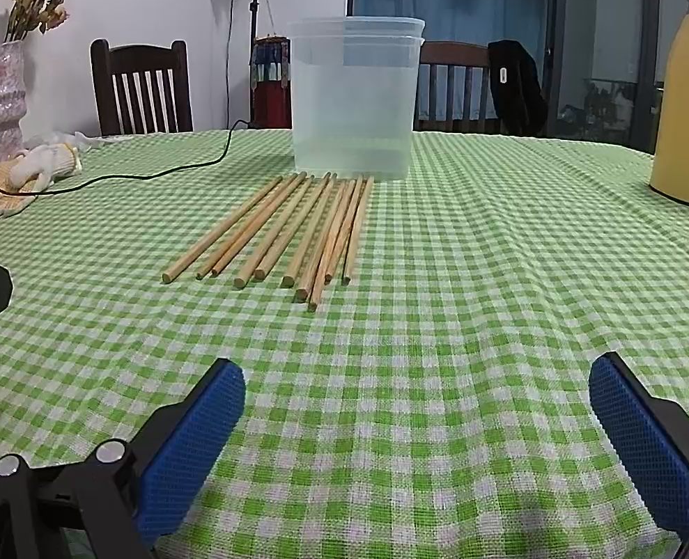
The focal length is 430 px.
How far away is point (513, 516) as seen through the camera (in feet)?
0.354

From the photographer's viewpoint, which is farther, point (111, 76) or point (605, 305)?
point (111, 76)

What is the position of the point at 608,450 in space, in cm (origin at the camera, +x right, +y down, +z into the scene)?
(9.1, 6.5, 12.5)

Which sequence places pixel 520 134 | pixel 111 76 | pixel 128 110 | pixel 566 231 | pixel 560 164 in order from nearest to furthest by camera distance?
1. pixel 566 231
2. pixel 560 164
3. pixel 111 76
4. pixel 128 110
5. pixel 520 134

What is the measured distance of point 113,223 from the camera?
0.347 metres

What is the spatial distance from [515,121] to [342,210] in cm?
103.4

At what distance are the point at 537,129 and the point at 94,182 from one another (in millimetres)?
1167

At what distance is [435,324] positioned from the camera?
0.685 ft

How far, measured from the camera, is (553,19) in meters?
1.723

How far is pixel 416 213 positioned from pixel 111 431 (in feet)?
0.940

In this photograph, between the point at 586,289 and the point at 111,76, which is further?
the point at 111,76

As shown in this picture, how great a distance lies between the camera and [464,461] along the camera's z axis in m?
0.133

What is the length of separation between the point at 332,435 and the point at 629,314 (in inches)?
6.86

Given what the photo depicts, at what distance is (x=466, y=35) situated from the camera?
109.88 inches

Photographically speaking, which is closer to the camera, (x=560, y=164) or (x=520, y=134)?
(x=560, y=164)

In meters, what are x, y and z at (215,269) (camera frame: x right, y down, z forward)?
(-0.081, -0.005, 0.260)

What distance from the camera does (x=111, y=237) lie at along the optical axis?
31.9 cm

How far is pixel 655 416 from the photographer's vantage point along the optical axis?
0.238 feet

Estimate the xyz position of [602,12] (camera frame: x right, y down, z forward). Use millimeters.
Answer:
(1351, -1441, 1669)

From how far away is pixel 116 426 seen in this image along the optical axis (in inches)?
5.76

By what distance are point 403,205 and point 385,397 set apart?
0.799 ft

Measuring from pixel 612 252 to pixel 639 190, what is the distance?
243mm

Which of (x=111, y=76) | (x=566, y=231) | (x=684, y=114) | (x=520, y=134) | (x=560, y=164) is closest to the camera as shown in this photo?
(x=566, y=231)
